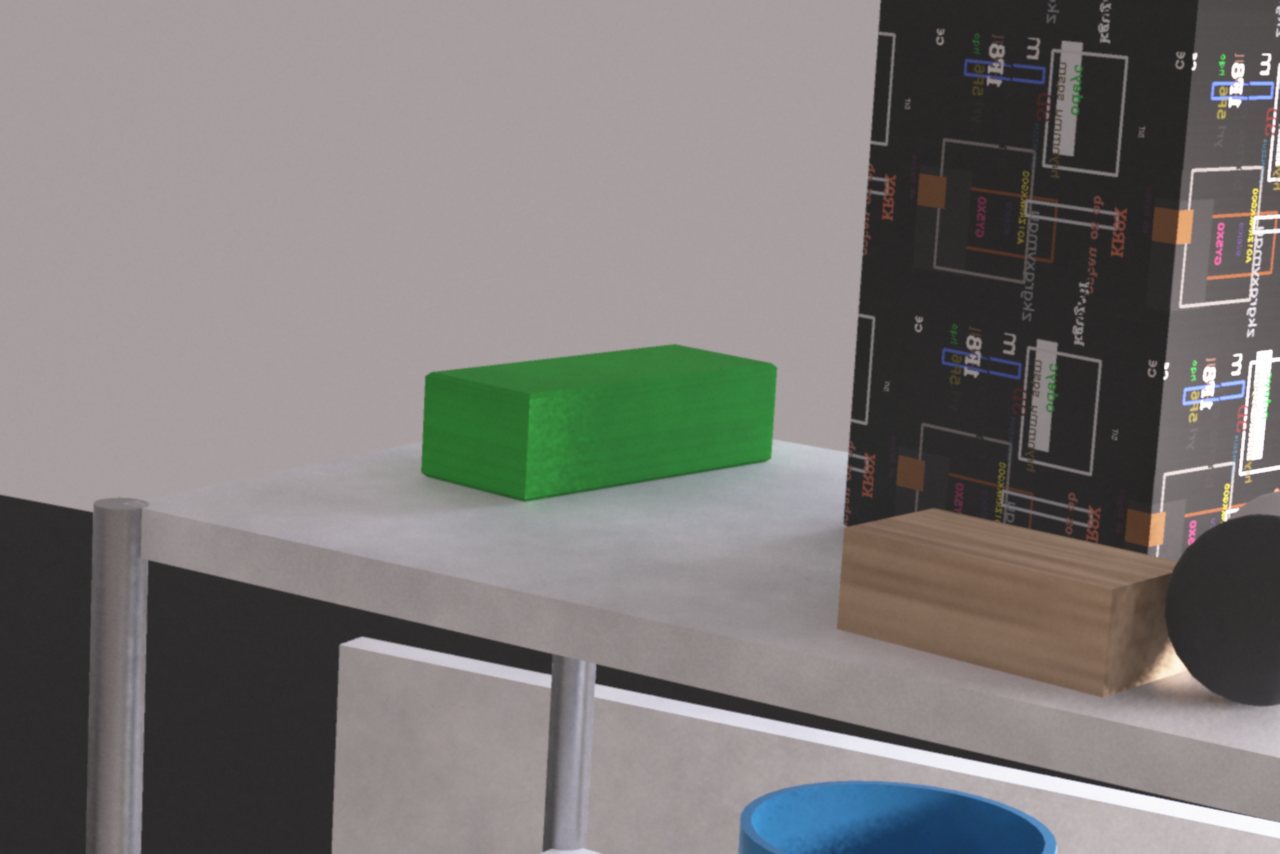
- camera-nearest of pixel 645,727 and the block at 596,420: The block at 596,420
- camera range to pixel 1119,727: 2ft
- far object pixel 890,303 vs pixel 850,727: Pixel 850,727
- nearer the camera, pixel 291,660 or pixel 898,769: Pixel 898,769
